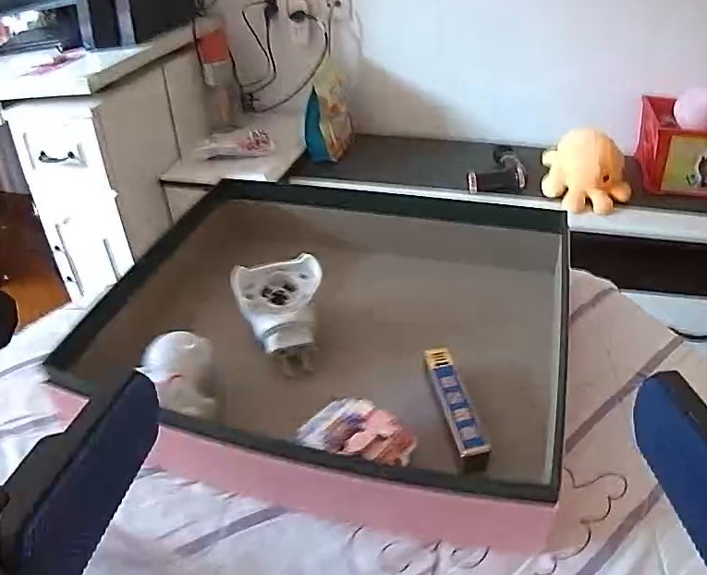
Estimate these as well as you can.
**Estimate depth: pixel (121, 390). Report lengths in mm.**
~99 mm

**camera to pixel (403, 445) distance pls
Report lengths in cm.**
~28.9 cm

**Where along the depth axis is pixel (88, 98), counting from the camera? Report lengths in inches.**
~41.0 in

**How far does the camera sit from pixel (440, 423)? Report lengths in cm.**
~31.8 cm

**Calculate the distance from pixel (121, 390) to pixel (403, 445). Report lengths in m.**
~0.211 m

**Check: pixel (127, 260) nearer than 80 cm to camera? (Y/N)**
N

